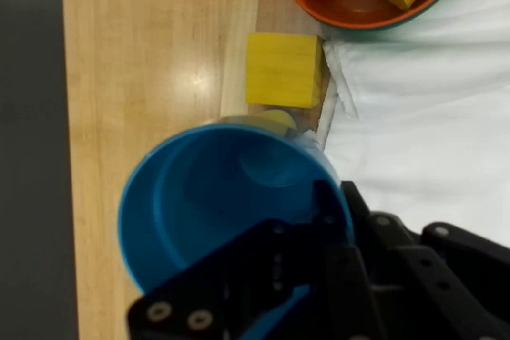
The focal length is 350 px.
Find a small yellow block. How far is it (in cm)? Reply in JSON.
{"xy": [281, 71], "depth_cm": 25.0}
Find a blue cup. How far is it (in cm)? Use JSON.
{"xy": [221, 187], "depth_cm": 22.1}
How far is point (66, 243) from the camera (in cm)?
50.9
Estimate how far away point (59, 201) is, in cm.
49.7
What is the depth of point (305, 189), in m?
0.24
